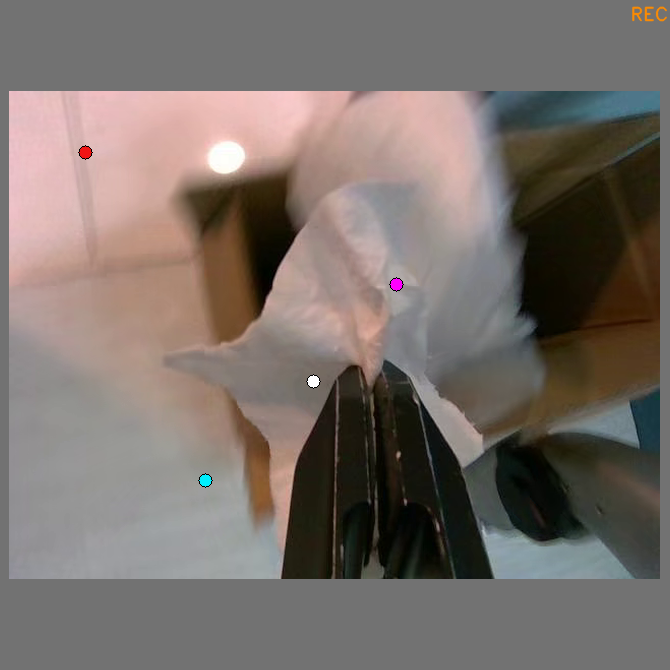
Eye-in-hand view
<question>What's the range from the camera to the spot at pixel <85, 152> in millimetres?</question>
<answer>556</answer>
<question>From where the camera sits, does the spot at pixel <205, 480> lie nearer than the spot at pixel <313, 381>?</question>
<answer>No</answer>
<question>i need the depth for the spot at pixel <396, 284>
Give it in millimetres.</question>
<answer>100</answer>
